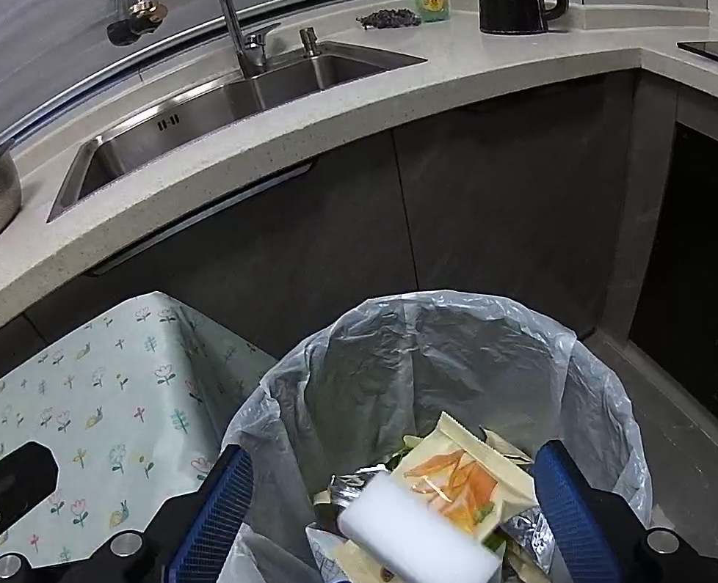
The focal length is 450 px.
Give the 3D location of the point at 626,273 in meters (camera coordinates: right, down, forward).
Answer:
(0.611, -0.053, 0.919)

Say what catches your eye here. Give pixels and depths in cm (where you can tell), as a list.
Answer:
- white foam block (418,540)
- bin (604,400): 22.9 cm

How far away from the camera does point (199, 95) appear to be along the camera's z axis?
83.2 cm

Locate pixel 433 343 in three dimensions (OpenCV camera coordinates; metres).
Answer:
(0.054, 0.038, 0.326)

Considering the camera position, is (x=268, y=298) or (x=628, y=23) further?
(x=628, y=23)

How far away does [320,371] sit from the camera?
1.012 feet

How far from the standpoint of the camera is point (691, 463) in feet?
2.602

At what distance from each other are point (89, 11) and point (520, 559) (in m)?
1.156

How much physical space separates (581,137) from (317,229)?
47.9 cm

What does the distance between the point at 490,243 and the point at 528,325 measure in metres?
0.474

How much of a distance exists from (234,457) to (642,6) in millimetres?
1106

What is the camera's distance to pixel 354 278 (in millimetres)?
641

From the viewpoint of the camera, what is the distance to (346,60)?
30.87 inches

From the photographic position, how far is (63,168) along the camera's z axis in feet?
2.279

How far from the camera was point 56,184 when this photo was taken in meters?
0.620

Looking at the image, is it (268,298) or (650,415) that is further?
(650,415)

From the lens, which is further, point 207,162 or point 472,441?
point 207,162

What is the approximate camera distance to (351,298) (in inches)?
25.92
